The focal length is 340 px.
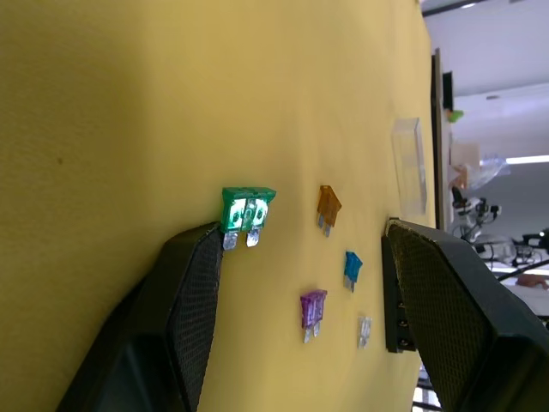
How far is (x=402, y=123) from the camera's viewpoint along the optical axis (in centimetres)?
33.1

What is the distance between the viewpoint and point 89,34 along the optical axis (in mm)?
68

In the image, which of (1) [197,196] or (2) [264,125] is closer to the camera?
(1) [197,196]

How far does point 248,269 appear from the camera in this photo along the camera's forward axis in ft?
0.357

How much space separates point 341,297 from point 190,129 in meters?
0.131

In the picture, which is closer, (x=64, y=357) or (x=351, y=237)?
(x=64, y=357)

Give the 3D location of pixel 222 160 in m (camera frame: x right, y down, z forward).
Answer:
(-0.015, -0.012, 0.102)

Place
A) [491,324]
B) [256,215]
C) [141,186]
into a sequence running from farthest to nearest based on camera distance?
[256,215]
[141,186]
[491,324]

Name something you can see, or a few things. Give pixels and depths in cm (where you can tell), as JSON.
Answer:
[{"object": "green fuse", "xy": [248, 209], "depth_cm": 9.9}, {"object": "clear cover", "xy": [411, 163]}]

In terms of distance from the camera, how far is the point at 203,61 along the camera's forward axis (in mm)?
97

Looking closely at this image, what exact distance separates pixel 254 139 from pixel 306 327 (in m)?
0.079

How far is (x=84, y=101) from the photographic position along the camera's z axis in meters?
0.066

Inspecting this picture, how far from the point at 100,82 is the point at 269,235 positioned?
7.2cm

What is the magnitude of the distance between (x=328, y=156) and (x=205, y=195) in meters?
0.096

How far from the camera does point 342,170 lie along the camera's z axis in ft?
0.633

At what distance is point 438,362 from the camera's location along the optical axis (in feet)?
0.224

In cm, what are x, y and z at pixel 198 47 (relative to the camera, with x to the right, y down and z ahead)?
(-2.1, -4.3, 9.5)

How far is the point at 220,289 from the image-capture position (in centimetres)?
9.7
